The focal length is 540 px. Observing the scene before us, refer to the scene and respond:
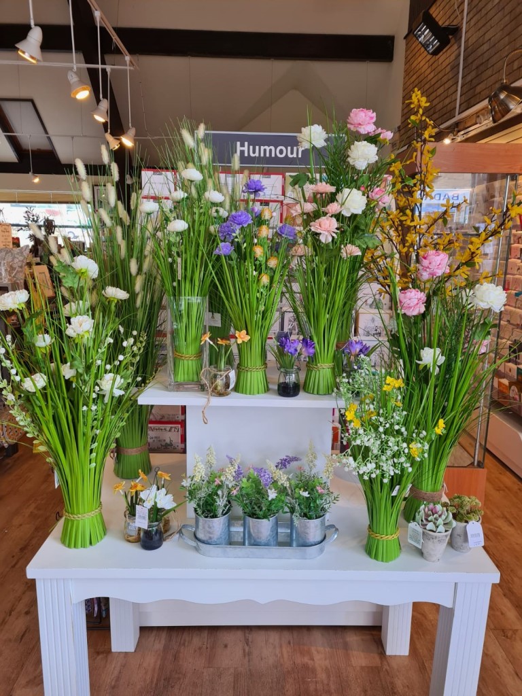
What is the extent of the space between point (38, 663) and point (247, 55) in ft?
23.1

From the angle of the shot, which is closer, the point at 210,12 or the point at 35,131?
the point at 210,12

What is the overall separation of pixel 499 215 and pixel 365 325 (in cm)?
106

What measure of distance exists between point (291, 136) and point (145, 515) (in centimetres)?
218

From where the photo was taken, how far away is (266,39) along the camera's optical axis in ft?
22.9

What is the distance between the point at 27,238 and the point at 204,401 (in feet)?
34.6

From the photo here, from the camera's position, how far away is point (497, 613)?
239 centimetres

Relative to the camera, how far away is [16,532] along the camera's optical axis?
3.02 m

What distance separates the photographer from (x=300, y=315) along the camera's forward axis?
1.64 metres

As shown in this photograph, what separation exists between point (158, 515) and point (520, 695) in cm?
147

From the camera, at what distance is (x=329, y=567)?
4.78 feet

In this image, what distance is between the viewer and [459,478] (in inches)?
128

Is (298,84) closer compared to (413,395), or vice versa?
(413,395)

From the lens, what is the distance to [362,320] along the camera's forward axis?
3.03 metres

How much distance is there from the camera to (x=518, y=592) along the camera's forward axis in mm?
2539

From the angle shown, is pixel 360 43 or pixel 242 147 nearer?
pixel 242 147

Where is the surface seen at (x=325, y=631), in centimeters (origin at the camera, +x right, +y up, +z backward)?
(27, -116, -223)

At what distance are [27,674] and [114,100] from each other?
786 cm

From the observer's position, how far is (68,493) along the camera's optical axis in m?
1.50

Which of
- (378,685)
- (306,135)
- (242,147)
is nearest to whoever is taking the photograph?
(306,135)

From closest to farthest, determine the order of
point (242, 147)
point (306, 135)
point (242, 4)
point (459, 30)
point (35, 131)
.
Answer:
1. point (306, 135)
2. point (242, 147)
3. point (459, 30)
4. point (242, 4)
5. point (35, 131)

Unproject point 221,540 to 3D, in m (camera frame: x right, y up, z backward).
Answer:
(-0.11, -0.53, -1.51)

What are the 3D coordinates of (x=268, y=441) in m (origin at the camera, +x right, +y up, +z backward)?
(0.02, -0.31, -1.78)
